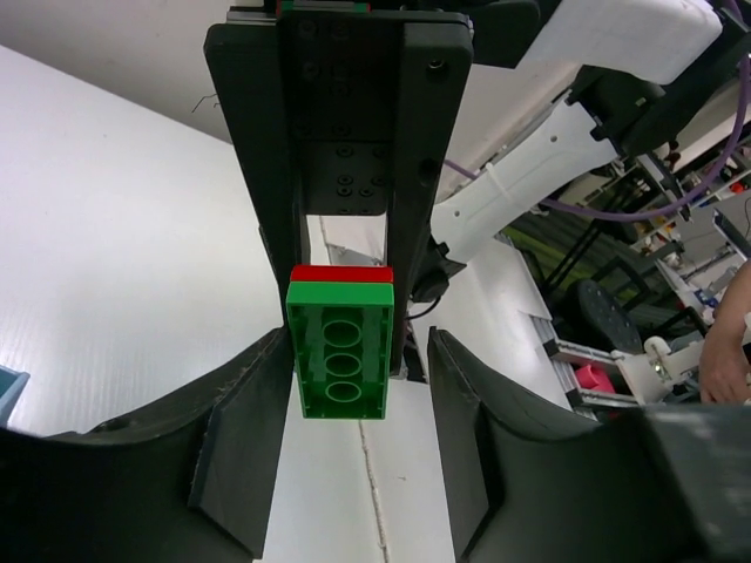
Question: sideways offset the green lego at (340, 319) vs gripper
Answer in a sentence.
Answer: The left-right offset of the green lego at (340, 319) with respect to the end effector is 5 mm left.

